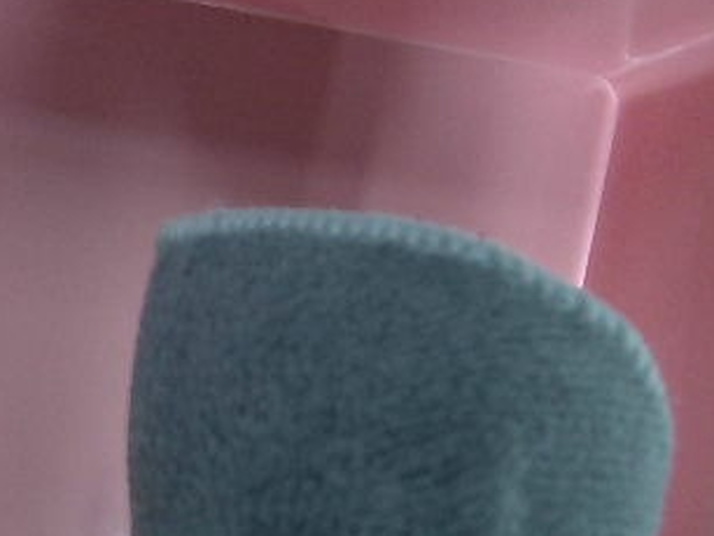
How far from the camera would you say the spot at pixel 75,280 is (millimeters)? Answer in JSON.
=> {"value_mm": 311}
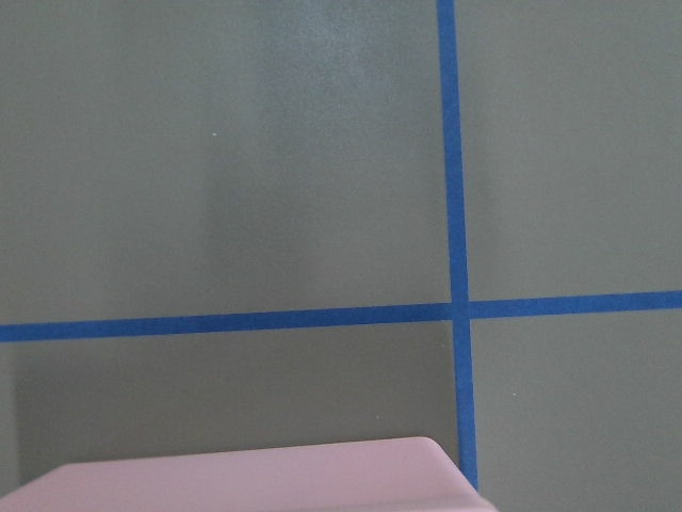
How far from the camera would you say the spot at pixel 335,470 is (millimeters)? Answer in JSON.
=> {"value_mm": 236}
